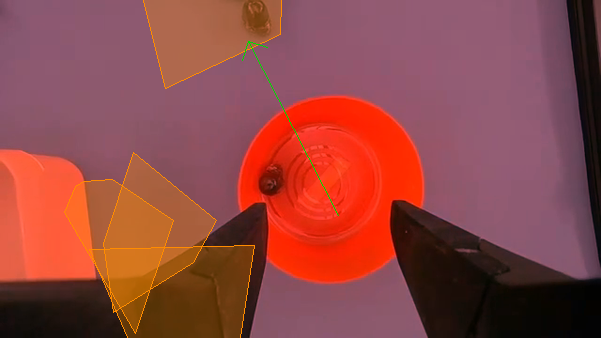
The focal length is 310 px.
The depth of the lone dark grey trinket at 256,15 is 20.6 cm.
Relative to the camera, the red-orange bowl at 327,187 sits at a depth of 23.2 cm.
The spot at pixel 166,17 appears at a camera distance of 21.4 cm.
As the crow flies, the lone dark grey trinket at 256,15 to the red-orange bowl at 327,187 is 13.2 cm.
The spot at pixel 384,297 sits 24.3 cm from the camera.
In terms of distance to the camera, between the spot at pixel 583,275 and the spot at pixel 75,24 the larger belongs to the spot at pixel 583,275.
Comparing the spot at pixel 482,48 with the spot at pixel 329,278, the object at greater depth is the spot at pixel 482,48.
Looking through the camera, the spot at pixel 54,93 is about 21.0 cm away.
